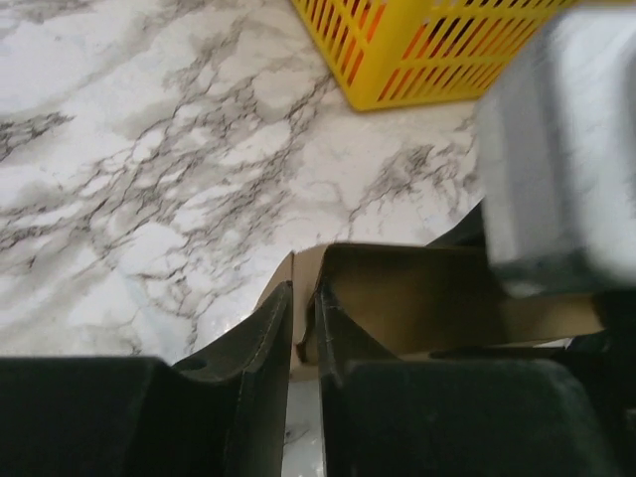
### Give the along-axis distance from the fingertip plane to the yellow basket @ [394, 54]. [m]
0.222

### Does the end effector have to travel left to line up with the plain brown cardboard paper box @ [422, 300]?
Nope

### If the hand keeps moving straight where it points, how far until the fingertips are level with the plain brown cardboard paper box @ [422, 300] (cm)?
1.2

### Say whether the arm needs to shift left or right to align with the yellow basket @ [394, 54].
right

